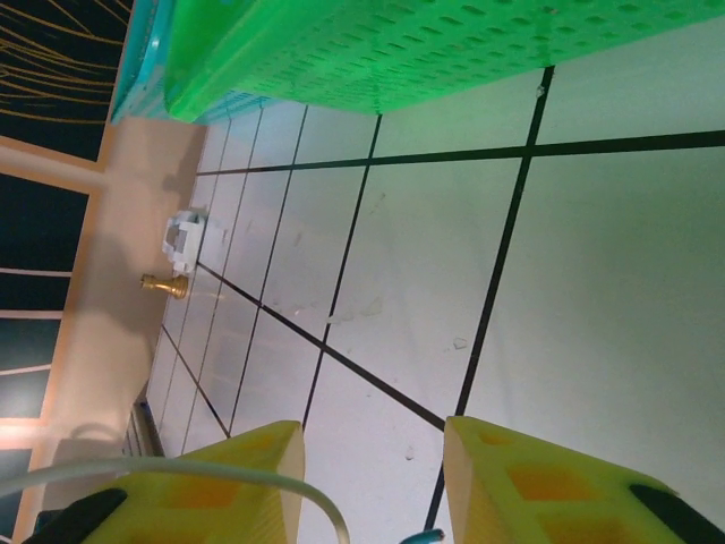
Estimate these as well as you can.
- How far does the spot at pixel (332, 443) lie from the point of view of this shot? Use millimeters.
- The depth is 215 mm.
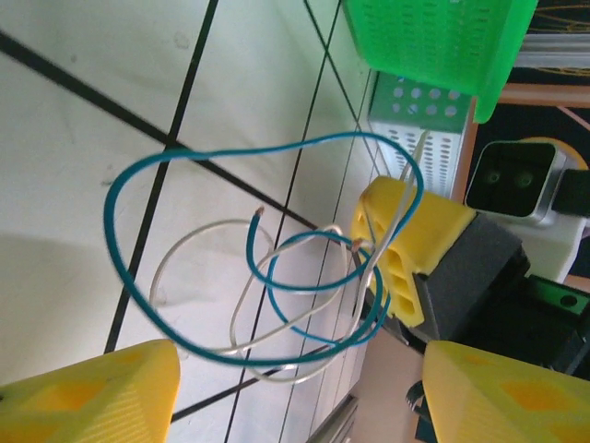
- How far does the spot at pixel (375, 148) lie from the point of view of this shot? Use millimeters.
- The depth is 396 mm.
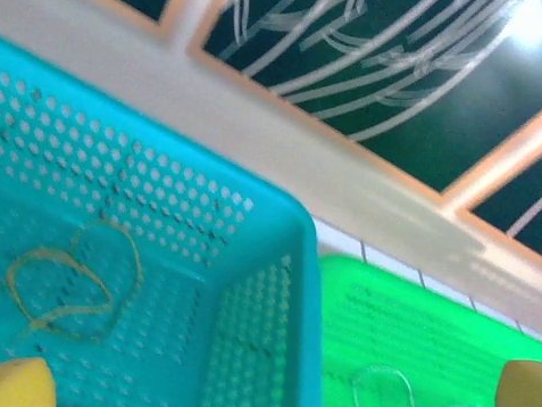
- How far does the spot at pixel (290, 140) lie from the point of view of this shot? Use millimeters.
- The depth is 477 mm.
